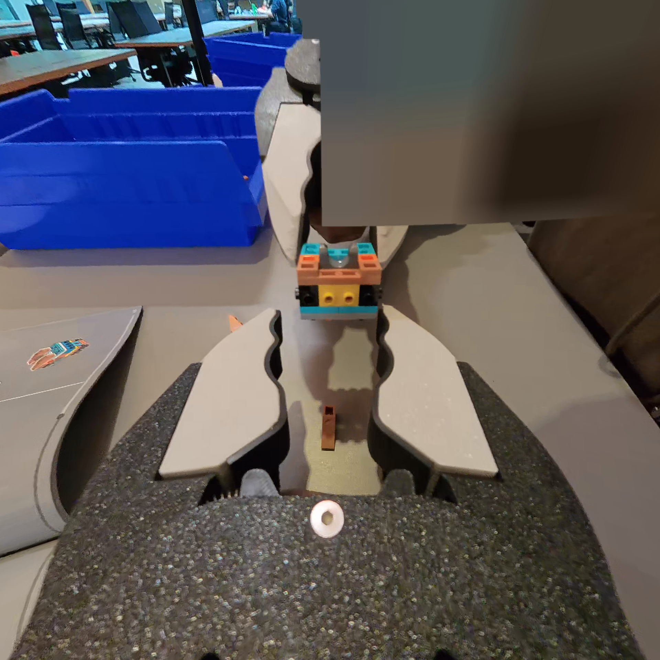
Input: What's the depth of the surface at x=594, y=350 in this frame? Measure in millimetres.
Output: Roughly 212 millimetres.
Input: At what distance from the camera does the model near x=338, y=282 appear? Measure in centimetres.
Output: Roughly 10.6 centimetres.
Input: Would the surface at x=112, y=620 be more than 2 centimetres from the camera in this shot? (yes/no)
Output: yes
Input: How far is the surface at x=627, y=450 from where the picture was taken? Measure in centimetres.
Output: The depth is 16.6 centimetres.
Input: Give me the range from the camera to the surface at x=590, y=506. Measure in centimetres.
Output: 14.8 centimetres from the camera.
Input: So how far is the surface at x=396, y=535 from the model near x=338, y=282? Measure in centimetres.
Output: It's about 8.0 centimetres.
